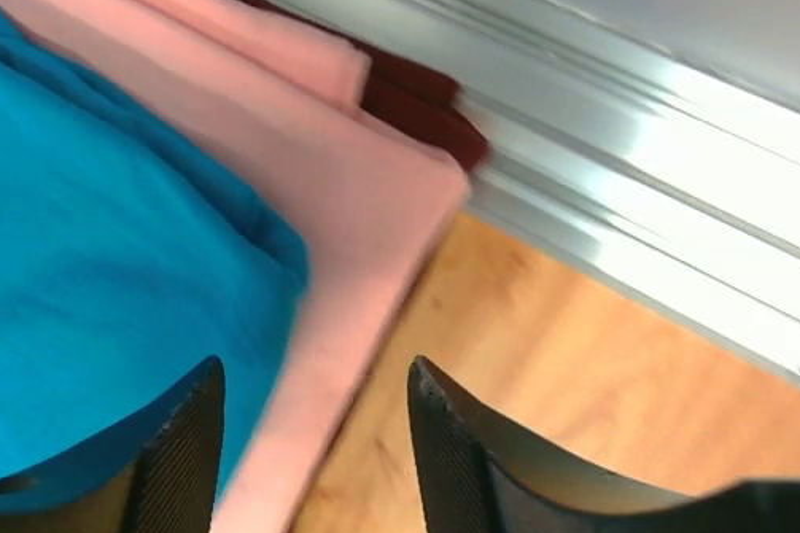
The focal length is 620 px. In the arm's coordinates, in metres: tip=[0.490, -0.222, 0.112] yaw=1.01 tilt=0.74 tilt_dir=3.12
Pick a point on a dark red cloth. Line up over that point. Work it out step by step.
Dark red cloth: pixel (411, 96)
Where the gripper would land: (374, 334)
Gap right in the image ≈ 0.006 m
Gap up in the image ≈ 0.068 m
Image right, in the arm's axes = (cos(yaw), sin(yaw)) = (cos(1.01), sin(1.01)) = (0.532, 0.847)
Image up, in the arm's axes = (-sin(yaw), cos(yaw)) = (-0.847, 0.532)
Move = gap right * image right + gap up * image up = 0.006 * (0.532, 0.847) + 0.068 * (-0.847, 0.532) = (-0.054, 0.041) m
Target = tip + move = (0.490, -0.222) + (-0.054, 0.041) = (0.436, -0.181) m
Length of the move = sqrt((-0.054)^2 + 0.041^2) = 0.068 m
Lined up to begin with (within 0.02 m)? 0.068 >= 0.02, so no
